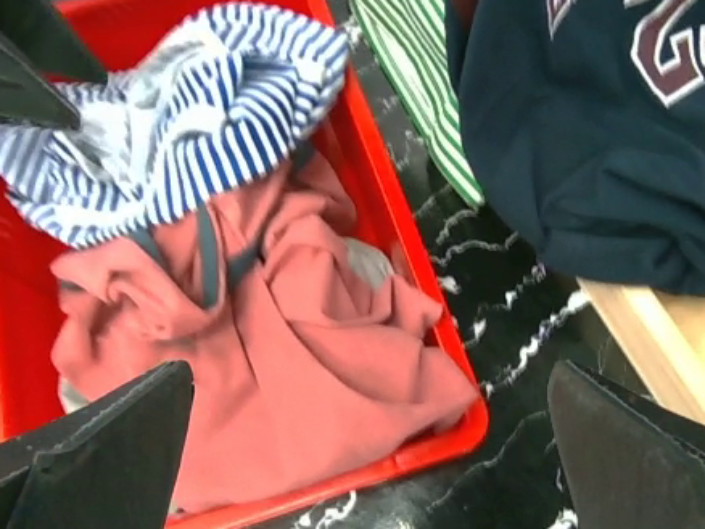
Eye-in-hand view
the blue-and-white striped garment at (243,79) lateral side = left
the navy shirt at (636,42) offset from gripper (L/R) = right 7.1 inches
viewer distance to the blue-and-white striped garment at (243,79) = 15.9 inches
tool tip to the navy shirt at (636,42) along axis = 12.9 inches
